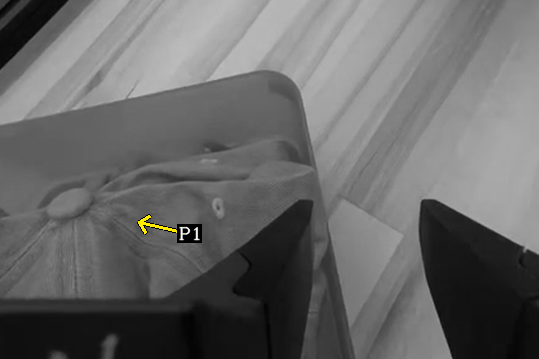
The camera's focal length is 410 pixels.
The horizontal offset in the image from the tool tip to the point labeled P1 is 90 mm left.
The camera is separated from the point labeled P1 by 170 mm.
